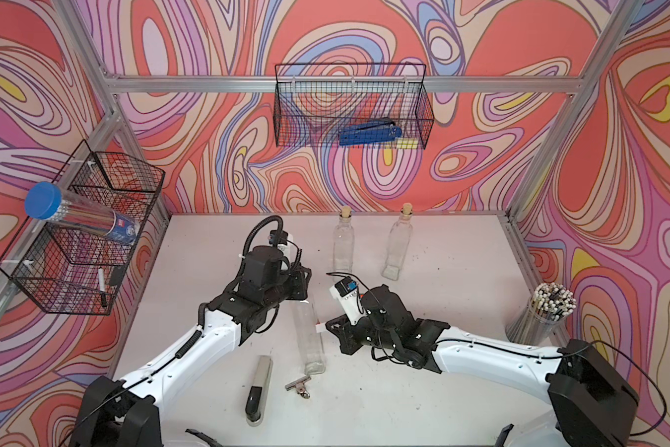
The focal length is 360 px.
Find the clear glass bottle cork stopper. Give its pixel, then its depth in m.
(343, 227), 0.902 m
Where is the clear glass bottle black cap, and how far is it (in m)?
(302, 318), 0.830 m
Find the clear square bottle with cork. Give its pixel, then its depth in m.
(400, 242), 0.939 m
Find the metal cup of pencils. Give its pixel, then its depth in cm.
(539, 320), 83.6 cm
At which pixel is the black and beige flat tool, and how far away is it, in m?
(257, 395), 0.811 m
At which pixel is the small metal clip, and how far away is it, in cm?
(299, 385), 85.8 cm
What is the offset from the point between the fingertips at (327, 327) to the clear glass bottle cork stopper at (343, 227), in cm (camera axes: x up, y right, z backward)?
23.0, 4.1, -7.7
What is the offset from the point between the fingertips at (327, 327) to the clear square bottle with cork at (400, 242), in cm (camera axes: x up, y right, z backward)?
19.5, 18.9, -11.3
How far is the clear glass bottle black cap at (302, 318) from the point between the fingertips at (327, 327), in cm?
5.9
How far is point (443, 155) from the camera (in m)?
1.099
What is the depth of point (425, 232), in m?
1.218
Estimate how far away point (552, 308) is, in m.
0.796
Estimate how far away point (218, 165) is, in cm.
111.7
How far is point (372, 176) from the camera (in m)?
1.166
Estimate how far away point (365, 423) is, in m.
0.821
